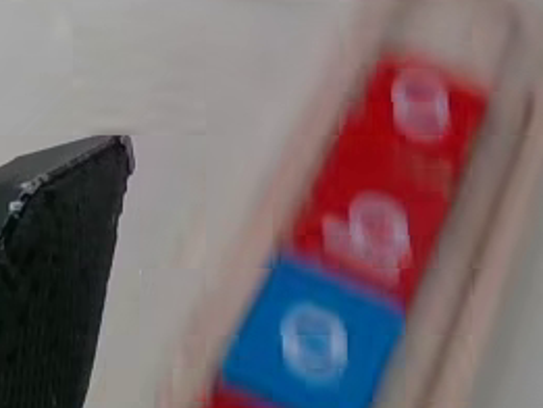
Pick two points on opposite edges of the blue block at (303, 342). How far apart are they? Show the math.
True size ~ 3.1 cm
Edge pixels: (246, 316), (381, 378)
Apparent size = sqrt((381 - 246)**2 + (378 - 316)**2) = 149 px
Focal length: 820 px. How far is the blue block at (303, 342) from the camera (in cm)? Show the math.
Depth = focal length * true size / apparent size = 820 * 3.1 / 149 = 17.1 cm
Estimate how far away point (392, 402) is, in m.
0.175
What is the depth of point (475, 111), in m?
0.213
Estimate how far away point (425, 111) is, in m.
0.210
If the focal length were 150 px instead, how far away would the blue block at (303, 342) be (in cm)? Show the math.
Depth = focal length * true size / apparent size = 150 * 3.1 / 149 = 3.1 cm
